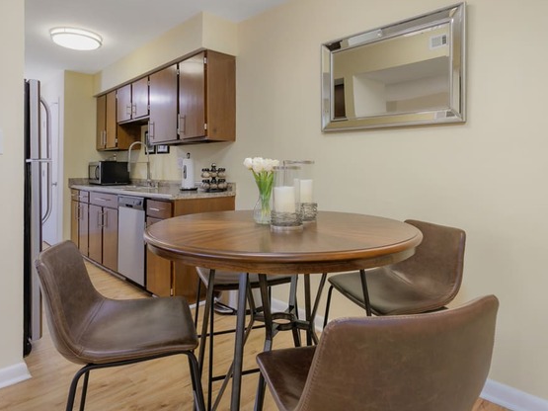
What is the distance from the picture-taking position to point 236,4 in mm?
2784

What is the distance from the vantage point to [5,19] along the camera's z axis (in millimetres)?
1770

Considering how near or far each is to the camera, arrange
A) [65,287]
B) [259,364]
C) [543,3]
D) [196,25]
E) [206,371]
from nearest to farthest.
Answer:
[259,364], [65,287], [543,3], [206,371], [196,25]

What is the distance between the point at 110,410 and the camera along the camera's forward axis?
1.67 m

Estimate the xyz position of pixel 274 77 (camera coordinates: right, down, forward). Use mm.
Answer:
(7, -965, 2824)

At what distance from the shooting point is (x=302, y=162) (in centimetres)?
148

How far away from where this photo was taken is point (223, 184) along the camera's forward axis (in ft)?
10.6

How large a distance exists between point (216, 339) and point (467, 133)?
189cm

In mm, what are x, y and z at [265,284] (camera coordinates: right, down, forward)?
(-32, 277, 1319)

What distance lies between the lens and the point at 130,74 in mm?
3956

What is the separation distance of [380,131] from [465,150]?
50 cm

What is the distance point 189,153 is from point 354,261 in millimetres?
3024

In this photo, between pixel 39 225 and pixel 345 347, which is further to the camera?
pixel 39 225

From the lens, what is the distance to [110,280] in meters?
3.60

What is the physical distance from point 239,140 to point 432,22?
1.69 m

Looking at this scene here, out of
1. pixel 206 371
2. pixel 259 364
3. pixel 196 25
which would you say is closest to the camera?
pixel 259 364

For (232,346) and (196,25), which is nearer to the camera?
(232,346)

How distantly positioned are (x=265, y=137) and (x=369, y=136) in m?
0.92

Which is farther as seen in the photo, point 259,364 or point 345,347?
point 259,364

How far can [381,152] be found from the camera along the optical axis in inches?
87.4

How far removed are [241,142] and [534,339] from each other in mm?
2321

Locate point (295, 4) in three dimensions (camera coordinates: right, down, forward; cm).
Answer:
(15, -142, 265)

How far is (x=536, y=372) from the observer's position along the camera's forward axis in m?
1.70
